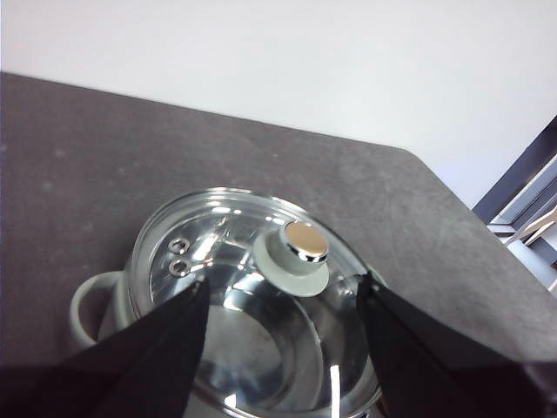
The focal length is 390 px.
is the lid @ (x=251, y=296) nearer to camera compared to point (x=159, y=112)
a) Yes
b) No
a
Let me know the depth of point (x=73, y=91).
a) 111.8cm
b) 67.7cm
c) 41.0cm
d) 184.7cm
b
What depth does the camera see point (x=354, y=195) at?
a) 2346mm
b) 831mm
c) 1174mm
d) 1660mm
b
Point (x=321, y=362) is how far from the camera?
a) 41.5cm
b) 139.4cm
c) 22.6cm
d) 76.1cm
a
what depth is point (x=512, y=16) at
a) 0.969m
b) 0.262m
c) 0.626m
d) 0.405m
a
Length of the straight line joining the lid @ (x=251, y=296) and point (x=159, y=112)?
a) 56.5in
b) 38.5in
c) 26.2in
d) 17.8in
d
